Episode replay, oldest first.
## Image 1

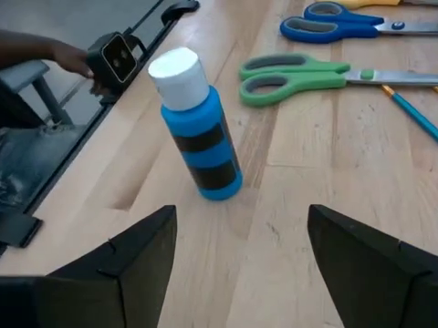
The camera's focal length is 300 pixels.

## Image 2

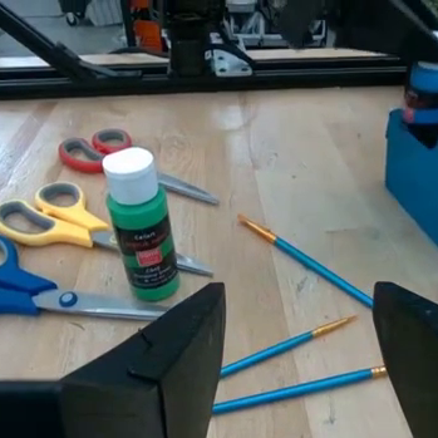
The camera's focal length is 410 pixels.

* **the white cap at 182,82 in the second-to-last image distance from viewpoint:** 0.146 meters
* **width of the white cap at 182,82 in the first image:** 0.025 meters
